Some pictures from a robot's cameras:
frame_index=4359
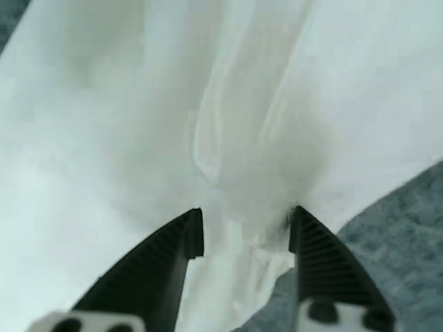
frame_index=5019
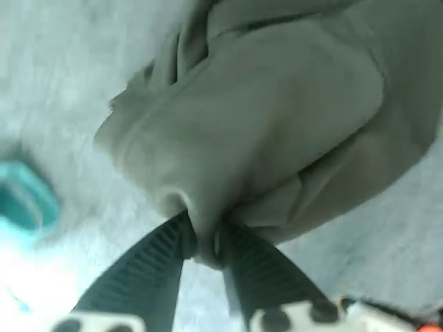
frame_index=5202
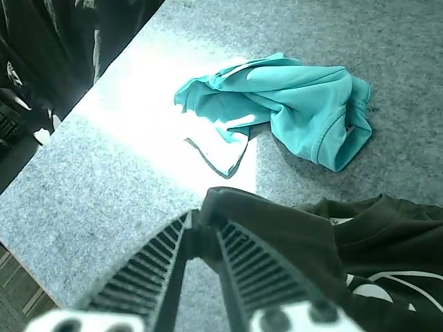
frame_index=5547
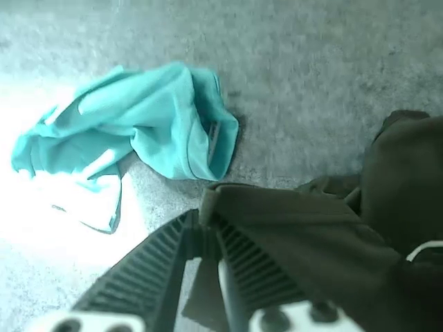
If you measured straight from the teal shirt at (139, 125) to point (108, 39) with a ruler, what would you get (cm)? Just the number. 15.0
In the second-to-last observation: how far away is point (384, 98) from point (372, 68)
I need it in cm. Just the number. 4.4
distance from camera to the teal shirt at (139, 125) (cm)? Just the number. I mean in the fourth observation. 27.7
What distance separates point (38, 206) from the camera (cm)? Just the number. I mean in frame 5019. 23.2
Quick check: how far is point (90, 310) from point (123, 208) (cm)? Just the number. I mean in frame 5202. 29.9
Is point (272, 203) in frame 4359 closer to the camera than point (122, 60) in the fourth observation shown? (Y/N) Y.
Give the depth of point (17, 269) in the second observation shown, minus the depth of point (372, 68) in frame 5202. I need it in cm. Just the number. -8.7
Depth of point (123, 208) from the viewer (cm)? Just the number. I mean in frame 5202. 36.8
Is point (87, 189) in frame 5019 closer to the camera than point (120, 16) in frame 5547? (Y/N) Y.
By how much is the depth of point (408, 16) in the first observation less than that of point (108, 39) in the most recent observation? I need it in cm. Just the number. 25.7
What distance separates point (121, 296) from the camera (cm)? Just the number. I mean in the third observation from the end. 8.4
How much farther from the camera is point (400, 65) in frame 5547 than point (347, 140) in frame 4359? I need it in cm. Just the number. 15.2
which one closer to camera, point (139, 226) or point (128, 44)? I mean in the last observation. point (139, 226)
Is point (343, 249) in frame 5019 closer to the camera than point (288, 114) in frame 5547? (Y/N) Y.
